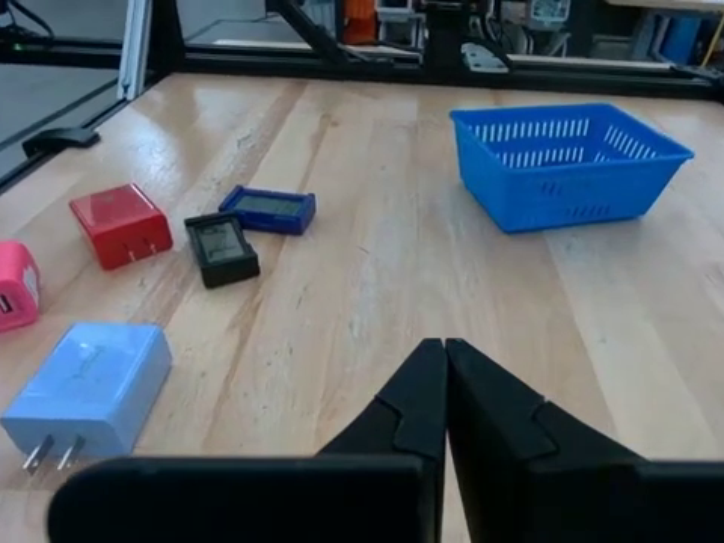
**Between pixel column 88, row 343 and pixel column 58, row 320, how far is it?
[1] 2.7 in
[2] 4.8 in**
1

**Please report the distance between the lens and pixel column 2, row 118.
[1] 101.2 in
[2] 59.3 in
[3] 294.6 in
[4] 172.7 in**
1

**For pixel column 531, row 377 and pixel column 468, row 211, whose distance to the camera is larger?
[1] pixel column 468, row 211
[2] pixel column 531, row 377**
1

**At what distance from the camera does pixel column 549, row 79 appear?
[1] 24.0 in
[2] 16.4 in**
1

**Kindly provide the distance between pixel column 2, row 118 and pixel column 42, row 169.
[1] 25.7 in
[2] 52.5 in
[3] 12.6 in
[4] 107.1 in**
4

**how far away is pixel column 88, row 343 from the camera in this shot
[1] 4.1 in
[2] 9.0 in
[3] 6.1 in**
2

